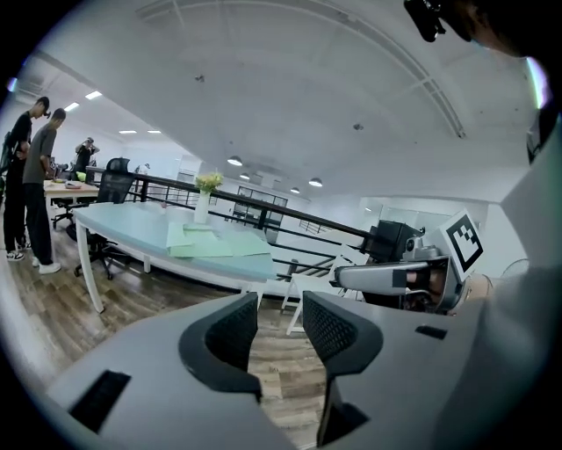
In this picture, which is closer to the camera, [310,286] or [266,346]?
[266,346]

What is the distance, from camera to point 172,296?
0.95m

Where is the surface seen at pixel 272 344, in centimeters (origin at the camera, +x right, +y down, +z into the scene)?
(-6.7, 91.5, 81.9)

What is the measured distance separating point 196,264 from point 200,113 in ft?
13.82

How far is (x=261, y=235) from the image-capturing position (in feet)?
3.41

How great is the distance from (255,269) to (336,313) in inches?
18.31

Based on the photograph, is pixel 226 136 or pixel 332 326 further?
pixel 226 136

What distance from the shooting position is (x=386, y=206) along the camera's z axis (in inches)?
164.35

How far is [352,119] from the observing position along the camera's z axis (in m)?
2.16

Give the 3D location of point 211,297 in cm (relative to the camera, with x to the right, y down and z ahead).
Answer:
(-71.1, 72.5, 116.0)

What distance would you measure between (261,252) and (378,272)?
58.9 centimetres

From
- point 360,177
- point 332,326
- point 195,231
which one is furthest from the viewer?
point 360,177

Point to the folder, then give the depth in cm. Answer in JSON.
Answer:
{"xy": [212, 242], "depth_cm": 59.6}

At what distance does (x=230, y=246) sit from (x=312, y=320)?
0.60m

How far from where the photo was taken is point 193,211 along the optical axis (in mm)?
1161

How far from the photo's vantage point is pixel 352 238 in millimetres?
2814

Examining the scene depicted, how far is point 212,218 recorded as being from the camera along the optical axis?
110.3 centimetres

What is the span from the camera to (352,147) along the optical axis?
9.417 feet
